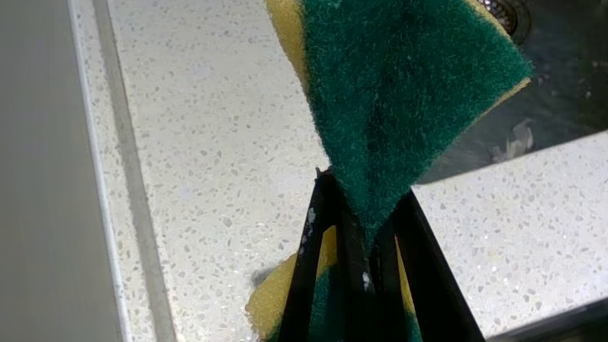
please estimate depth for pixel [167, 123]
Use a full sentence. Along the camera's viewing axis, pixel [167, 123] is 0.323m out.
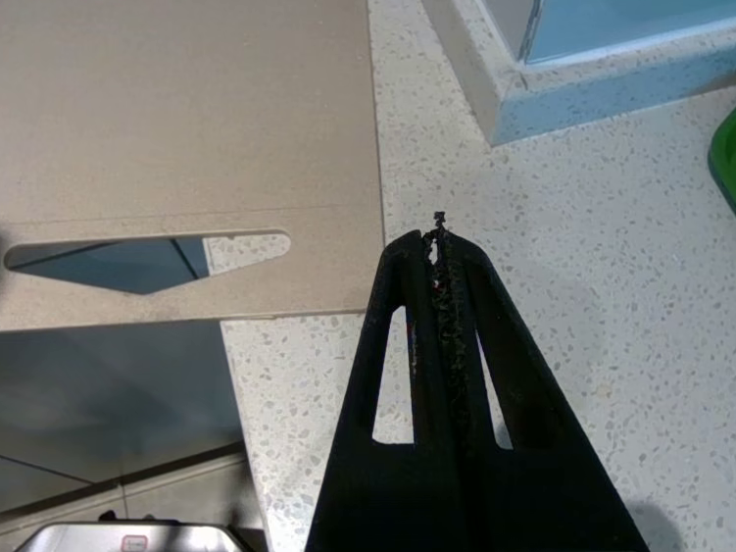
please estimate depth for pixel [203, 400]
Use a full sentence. Along the camera's viewing axis, pixel [203, 400] is 0.792m out.
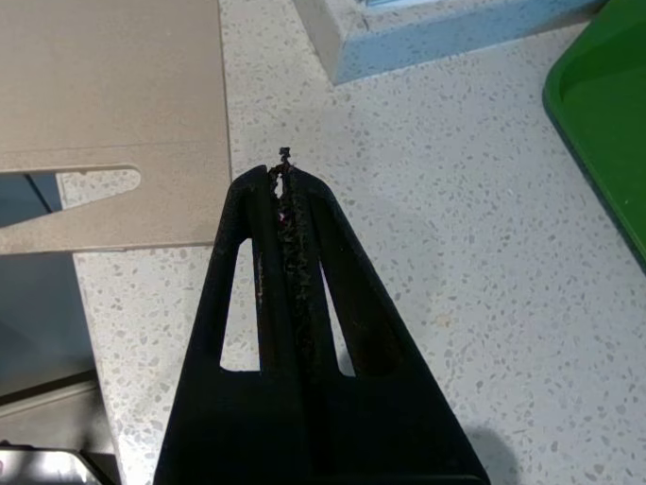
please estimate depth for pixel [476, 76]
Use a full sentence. Along the camera's viewing axis, pixel [476, 76] is 0.410m out.
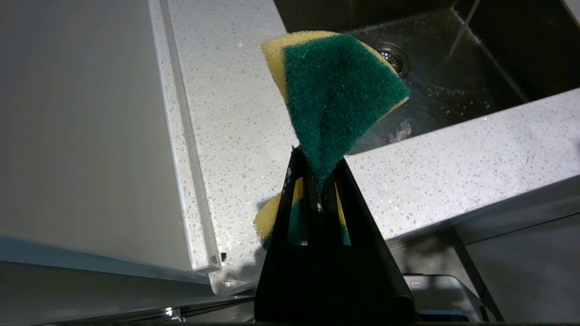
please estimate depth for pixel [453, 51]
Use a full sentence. Along the camera's viewing axis, pixel [453, 51] is 0.634m out.
